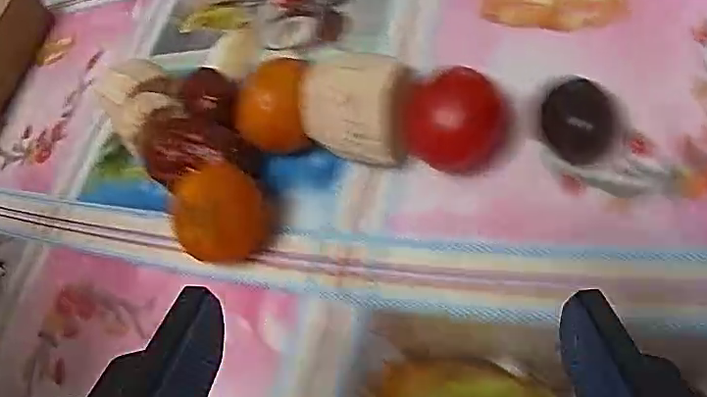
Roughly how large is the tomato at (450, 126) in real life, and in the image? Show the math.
Actual size: about 3.1 cm
Edge pixels: (428, 163), (482, 74)
Apparent size = sqrt((482 - 428)^2 + (163 - 74)^2) = 104 px
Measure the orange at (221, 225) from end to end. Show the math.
Actual size: about 3.1 cm
Edge pixels: (211, 163), (228, 262)
Apparent size = sqrt((228 - 211)^2 + (262 - 163)^2) = 100 px
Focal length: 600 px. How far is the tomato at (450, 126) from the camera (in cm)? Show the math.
Depth = focal length * actual size / apparent size = 600 * 3.1 / 104 = 17.9 cm
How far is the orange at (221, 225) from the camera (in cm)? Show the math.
Depth = focal length * actual size / apparent size = 600 * 3.1 / 100 = 18.6 cm
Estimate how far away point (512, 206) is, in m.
0.18
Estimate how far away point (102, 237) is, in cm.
21.8
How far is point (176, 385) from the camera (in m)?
0.09
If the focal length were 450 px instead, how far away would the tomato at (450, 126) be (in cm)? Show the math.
Depth = focal length * actual size / apparent size = 450 * 3.1 / 104 = 13.4 cm
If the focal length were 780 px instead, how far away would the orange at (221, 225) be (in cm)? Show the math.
Depth = focal length * actual size / apparent size = 780 * 3.1 / 100 = 24.2 cm
